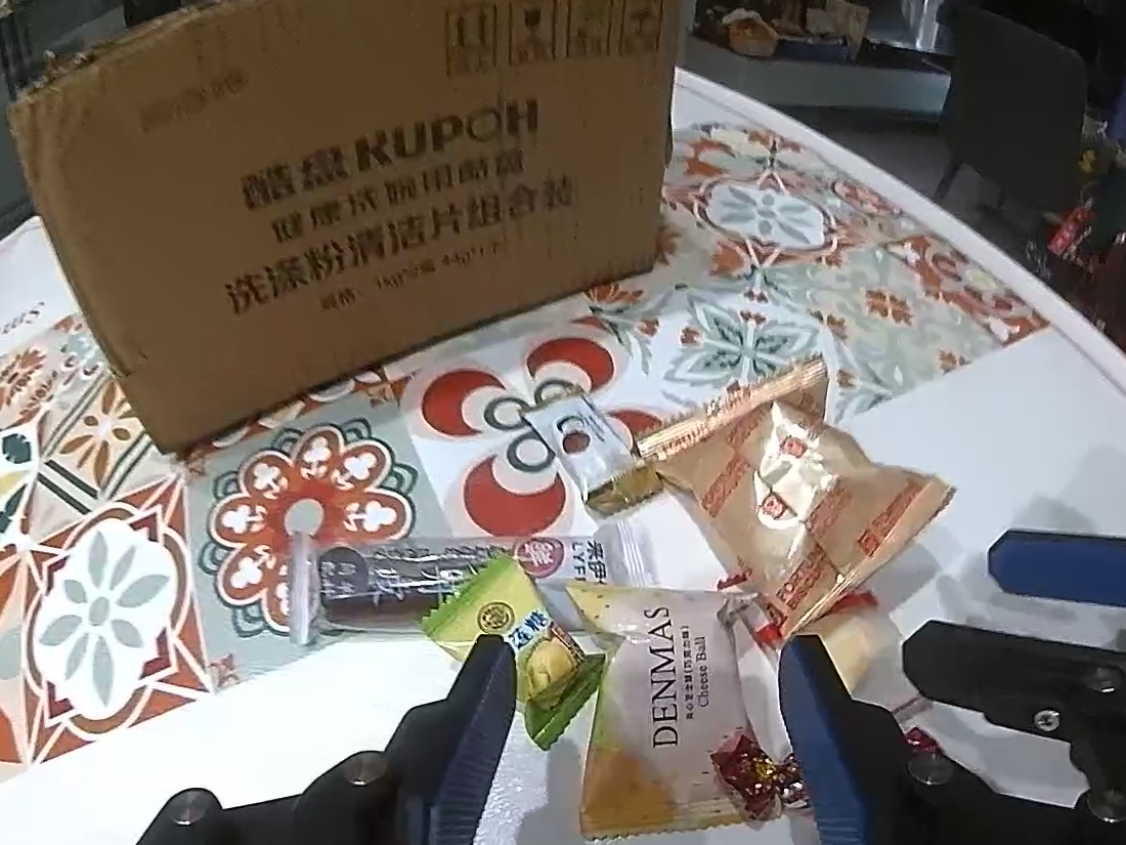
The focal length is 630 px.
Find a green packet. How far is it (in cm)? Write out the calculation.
Pixel: (499, 604)
Edges: (461, 586), (558, 699)
Apparent size = sqrt((558 - 461)**2 + (699 - 586)**2) = 149 px
True size ~ 3.8 cm
Distance from the camera = focal length * true size / apparent size = 630 * 3.8 / 149 = 16.1 cm
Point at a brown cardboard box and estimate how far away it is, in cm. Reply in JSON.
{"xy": [294, 183], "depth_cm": 15.6}
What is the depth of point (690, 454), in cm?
19.3
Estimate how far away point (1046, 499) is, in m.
0.223
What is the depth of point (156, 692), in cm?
14.4
